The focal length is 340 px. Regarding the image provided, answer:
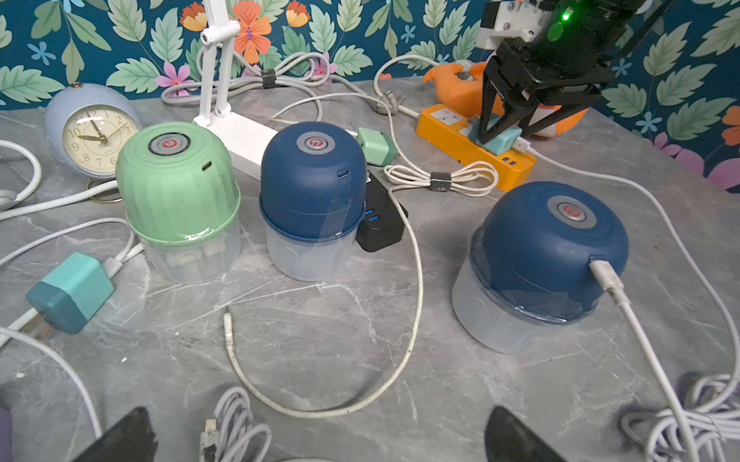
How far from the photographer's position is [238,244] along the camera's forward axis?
0.298 meters

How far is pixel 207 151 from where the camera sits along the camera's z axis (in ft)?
0.750

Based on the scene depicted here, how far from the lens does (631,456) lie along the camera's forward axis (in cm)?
25.8

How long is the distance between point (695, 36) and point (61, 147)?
85.0 centimetres

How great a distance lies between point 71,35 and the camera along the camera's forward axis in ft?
1.332

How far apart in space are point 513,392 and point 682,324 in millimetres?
194

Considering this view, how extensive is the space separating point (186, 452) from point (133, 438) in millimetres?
161

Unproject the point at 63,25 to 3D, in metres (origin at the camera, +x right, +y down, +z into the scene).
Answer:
(-0.409, -0.258, 0.397)

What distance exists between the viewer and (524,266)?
23.5 cm

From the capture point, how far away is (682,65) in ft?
1.965

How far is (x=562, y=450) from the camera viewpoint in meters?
0.251

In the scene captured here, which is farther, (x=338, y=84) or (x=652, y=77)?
(x=652, y=77)

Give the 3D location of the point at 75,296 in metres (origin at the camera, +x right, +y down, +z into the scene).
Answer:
(-0.219, 0.045, 0.221)

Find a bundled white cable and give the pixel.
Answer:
(225,451)

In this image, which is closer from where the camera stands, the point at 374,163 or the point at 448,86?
the point at 374,163

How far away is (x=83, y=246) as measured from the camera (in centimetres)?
28.4

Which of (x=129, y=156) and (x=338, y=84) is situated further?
(x=338, y=84)

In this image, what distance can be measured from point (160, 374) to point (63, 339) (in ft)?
0.280
